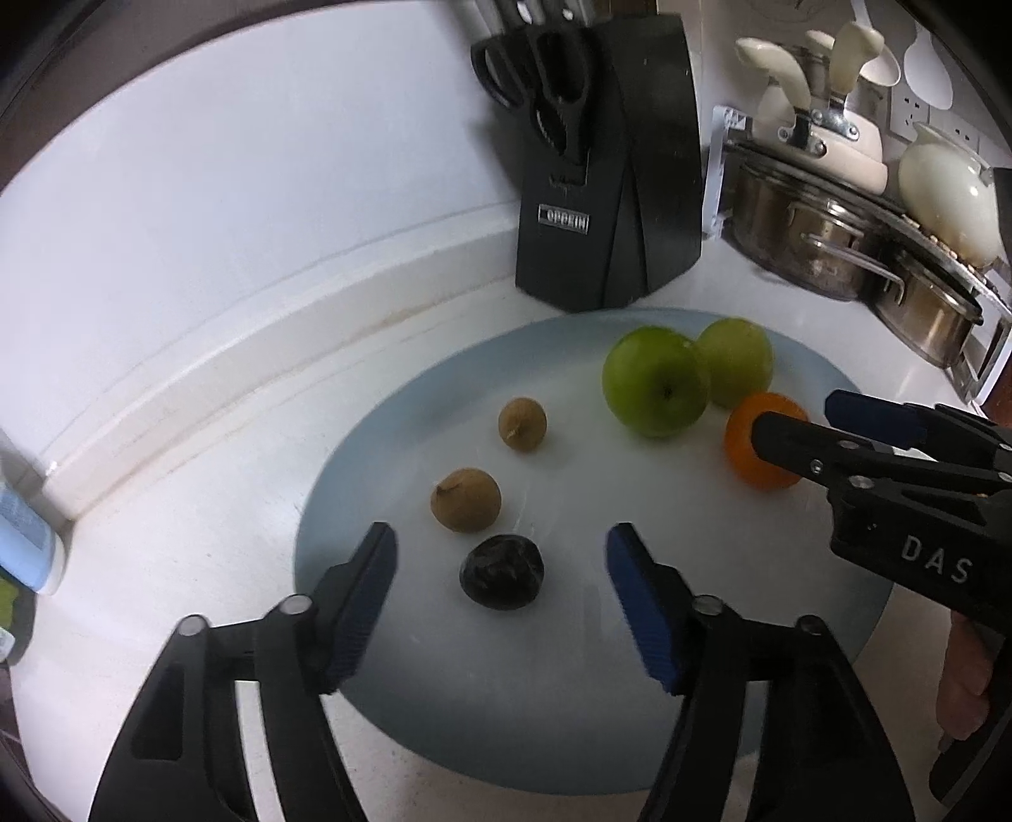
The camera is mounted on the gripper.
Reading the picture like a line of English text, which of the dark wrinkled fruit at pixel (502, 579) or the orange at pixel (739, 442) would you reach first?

the dark wrinkled fruit

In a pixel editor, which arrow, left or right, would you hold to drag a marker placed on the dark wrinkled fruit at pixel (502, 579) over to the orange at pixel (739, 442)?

right

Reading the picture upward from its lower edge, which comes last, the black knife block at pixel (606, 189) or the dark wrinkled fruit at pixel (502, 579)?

the black knife block

